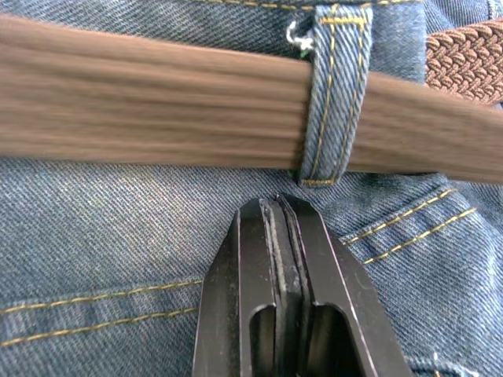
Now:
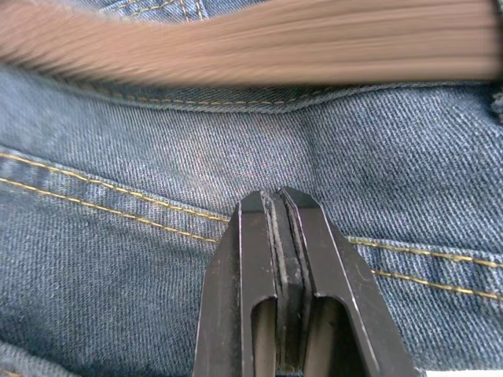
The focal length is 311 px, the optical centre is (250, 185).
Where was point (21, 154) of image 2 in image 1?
out of view
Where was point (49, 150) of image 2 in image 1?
out of view
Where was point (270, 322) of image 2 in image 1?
on the gripper
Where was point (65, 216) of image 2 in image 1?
out of view
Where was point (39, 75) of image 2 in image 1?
out of view
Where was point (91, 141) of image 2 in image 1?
out of view
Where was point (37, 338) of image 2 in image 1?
out of view
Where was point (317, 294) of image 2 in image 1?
on the gripper
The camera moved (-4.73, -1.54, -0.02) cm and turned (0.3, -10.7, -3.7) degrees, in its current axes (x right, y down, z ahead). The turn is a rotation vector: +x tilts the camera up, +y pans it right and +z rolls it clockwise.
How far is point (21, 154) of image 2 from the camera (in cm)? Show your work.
Same point in image 1: out of view, so can't triangulate
Depth ≈ 10.3 cm
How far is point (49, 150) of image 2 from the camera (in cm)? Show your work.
Same point in image 1: out of view, so can't triangulate
Depth ≈ 10.5 cm
